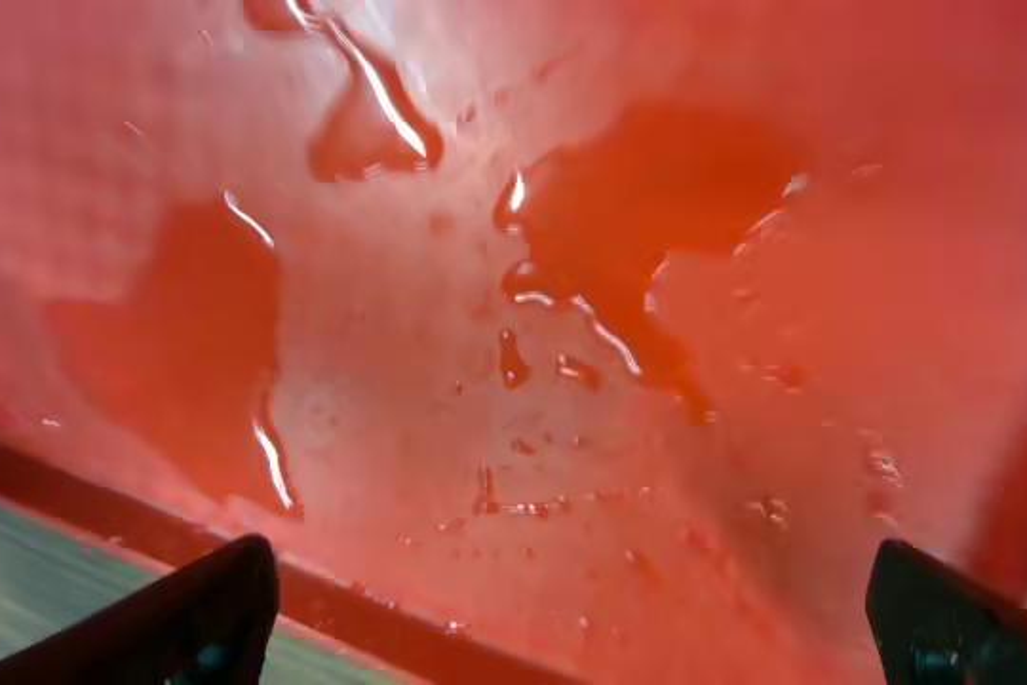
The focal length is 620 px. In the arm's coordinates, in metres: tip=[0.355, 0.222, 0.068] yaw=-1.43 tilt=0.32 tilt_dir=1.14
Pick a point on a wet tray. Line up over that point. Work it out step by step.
Wet tray: pixel (769, 438)
Going straight down, the gripper lands at: (651, 396)
Error right in the picture ≈ 0.032 m
Error up in the picture ≈ -0.009 m
Picture right, in the arm's axes = (cos(yaw), sin(yaw)) = (cos(-1.43), sin(-1.43)) = (0.140, -0.990)
Picture up, in the arm's axes = (-sin(yaw), cos(yaw)) = (0.990, 0.140)
Move = error right × picture right + error up × picture up = 0.032 × (0.140, -0.990) + (-0.009) × (0.990, 0.140) = (-0.004, -0.033) m
Goal = tip + move = (0.355, 0.222) + (-0.004, -0.033) = (0.351, 0.189) m
Distance to move = √((-0.004)² + (-0.033)²) = 0.033 m
Lined up before the move (within 0.02 m)? 0.033 ≥ 0.02, so no
